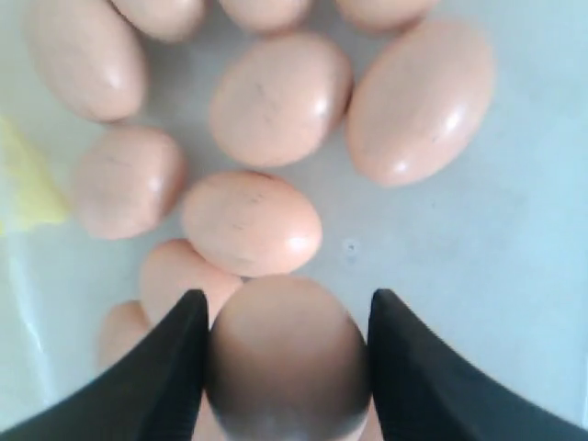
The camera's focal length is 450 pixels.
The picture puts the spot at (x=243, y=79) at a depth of 0.155m.
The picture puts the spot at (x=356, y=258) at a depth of 0.209m.
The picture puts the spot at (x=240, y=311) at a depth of 0.100m.
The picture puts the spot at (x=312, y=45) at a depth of 0.153m.
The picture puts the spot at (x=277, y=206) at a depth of 0.167m.
